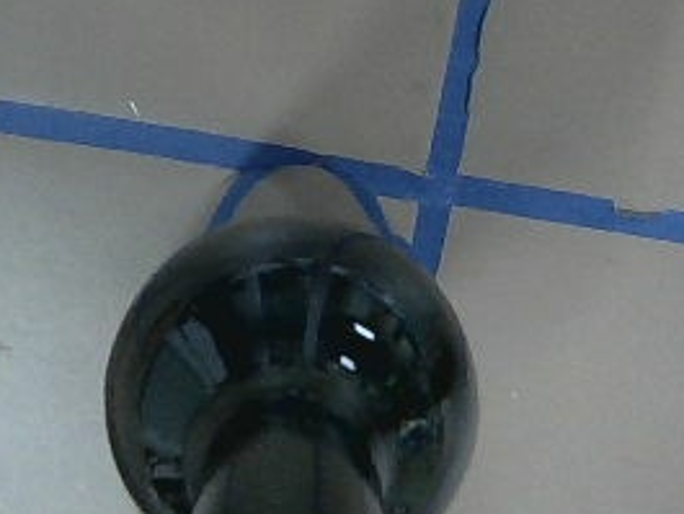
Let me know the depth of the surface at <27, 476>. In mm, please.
388 mm.
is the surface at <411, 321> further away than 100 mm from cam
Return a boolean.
True
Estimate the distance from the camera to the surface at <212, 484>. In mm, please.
171 mm.
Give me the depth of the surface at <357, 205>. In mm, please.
374 mm.
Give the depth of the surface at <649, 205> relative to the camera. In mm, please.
378 mm.
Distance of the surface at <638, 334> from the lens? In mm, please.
386 mm.
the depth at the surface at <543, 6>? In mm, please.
366 mm.
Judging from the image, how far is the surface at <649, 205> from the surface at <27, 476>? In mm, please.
218 mm.
